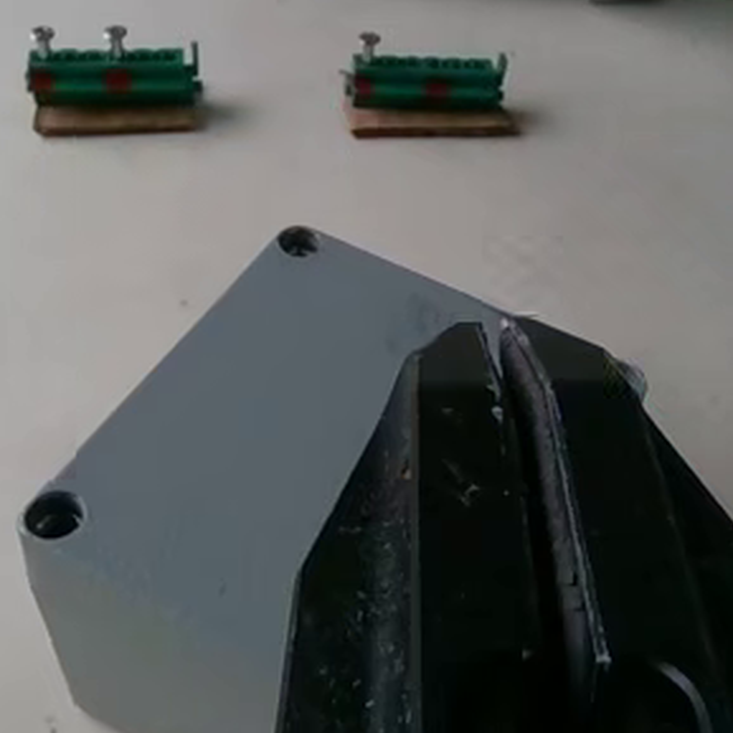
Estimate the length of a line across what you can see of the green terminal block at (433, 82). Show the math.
Physical size ≈ 4.7 cm
Opposite edges: (346, 82), (503, 82)
Size in the image = 503 - 346 = 157 px
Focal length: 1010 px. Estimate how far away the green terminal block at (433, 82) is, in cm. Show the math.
Distance from the camera = focal length · physical size / size in the image = 1010 · 4.7 / 157 = 30.2 cm
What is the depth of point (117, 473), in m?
0.144
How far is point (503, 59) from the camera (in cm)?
30.3
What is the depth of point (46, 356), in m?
0.226
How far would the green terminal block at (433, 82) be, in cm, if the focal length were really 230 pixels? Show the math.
Distance from the camera = focal length · physical size / size in the image = 230 · 4.7 / 157 = 6.9 cm
